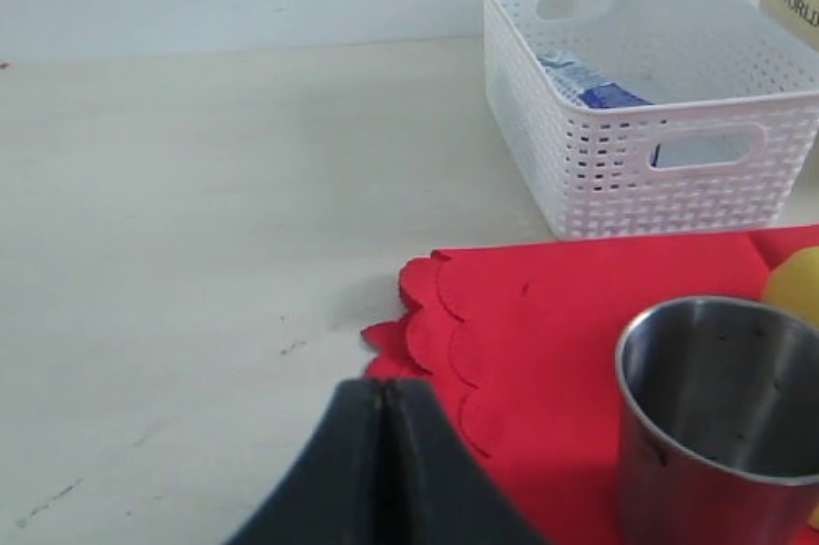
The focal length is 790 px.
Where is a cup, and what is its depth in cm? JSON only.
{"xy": [748, 409], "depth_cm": 28.9}
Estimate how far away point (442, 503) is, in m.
0.082
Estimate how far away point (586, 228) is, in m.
0.428
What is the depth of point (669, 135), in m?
0.389
